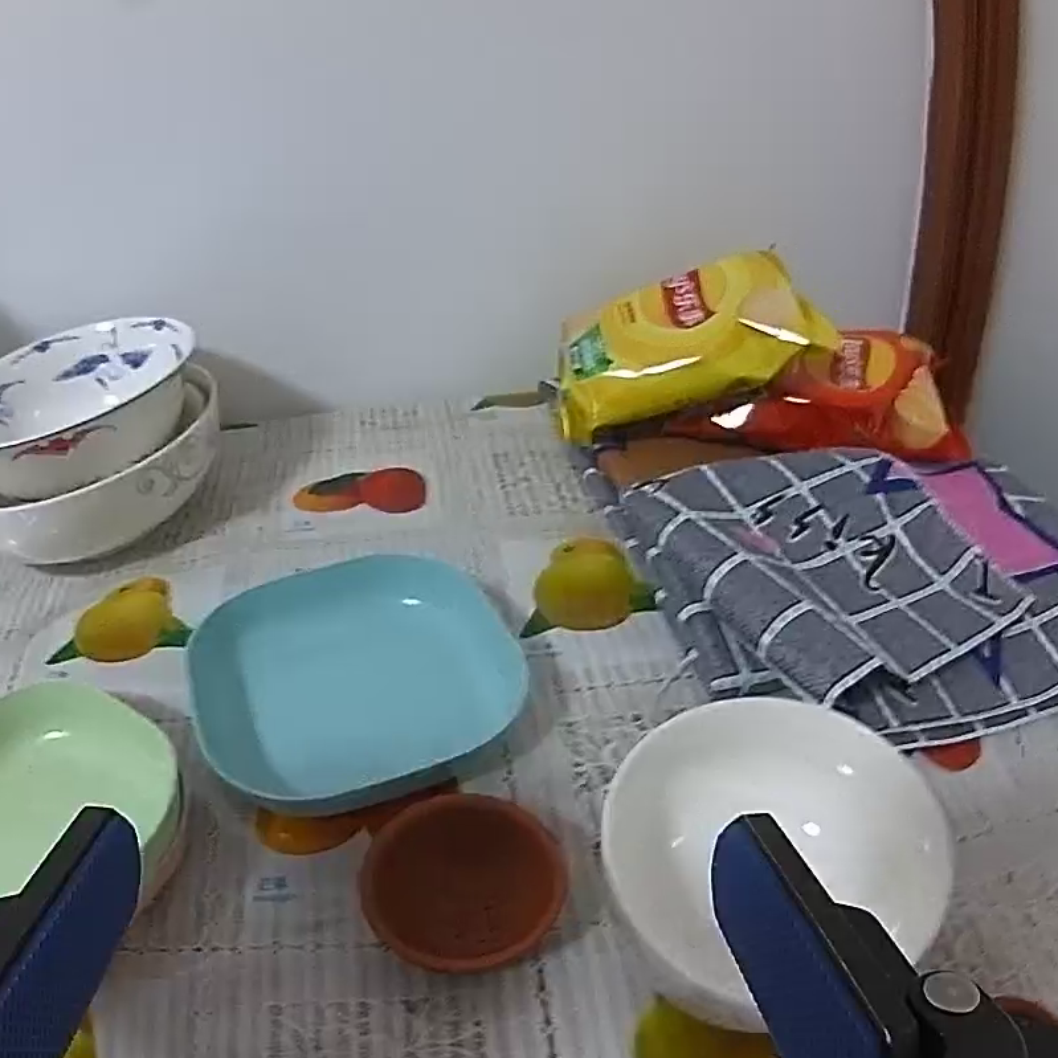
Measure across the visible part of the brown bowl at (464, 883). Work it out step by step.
True span ~ 7.3 cm
Edge pixels: (358, 883), (568, 883)
Apparent span = 568 - 358 = 210 px
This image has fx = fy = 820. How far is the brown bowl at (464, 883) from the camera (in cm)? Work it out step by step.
Distance from the camera = focal length * true span / apparent span = 820 * 7.3 / 210 = 28.5 cm
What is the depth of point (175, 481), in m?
0.446
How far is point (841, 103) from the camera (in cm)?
48.3
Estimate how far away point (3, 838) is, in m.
0.313
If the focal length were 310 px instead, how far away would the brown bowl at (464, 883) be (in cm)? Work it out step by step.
Distance from the camera = focal length * true span / apparent span = 310 * 7.3 / 210 = 10.8 cm
